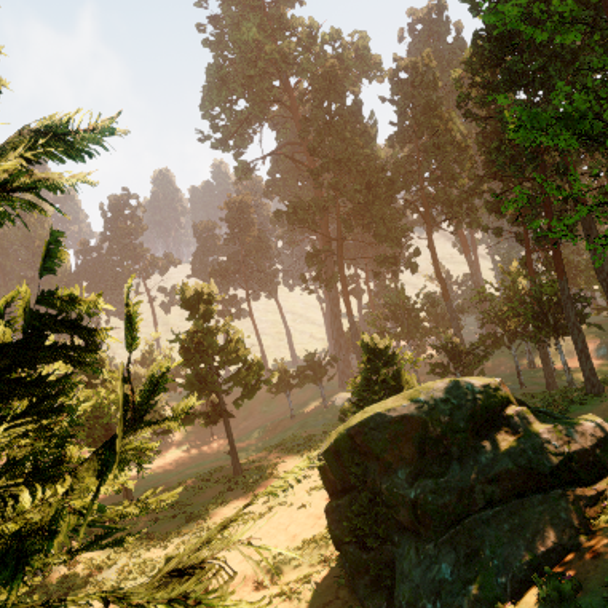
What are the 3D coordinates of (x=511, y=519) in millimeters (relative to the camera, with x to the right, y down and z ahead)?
(4512, 4622, 11054)

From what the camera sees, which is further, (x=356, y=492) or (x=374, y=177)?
(x=374, y=177)

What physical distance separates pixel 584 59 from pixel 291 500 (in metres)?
25.6

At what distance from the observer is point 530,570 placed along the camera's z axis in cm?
1035

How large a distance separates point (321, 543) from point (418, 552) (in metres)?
7.99

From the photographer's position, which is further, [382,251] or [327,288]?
[382,251]

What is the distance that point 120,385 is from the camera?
2.18 metres

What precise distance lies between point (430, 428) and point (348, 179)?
131 ft

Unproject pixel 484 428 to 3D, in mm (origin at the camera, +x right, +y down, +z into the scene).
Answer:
(4378, 2969, 12241)

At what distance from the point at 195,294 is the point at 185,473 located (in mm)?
15377

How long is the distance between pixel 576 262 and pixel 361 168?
34421 mm

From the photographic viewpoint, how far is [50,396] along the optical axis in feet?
10.3

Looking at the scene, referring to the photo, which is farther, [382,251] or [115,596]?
[382,251]

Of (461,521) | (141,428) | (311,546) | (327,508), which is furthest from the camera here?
(311,546)

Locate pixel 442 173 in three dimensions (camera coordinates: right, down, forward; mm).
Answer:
(12682, -11970, 44875)

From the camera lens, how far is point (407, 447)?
12.5m

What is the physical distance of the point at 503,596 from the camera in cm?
1031

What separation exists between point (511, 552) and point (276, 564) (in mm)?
10191

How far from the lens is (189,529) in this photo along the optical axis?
81.2ft

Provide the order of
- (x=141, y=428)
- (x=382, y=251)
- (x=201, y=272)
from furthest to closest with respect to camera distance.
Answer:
(x=201, y=272), (x=382, y=251), (x=141, y=428)

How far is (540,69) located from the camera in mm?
22301

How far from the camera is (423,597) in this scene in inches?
444

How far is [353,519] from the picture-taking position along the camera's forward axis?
13356 millimetres
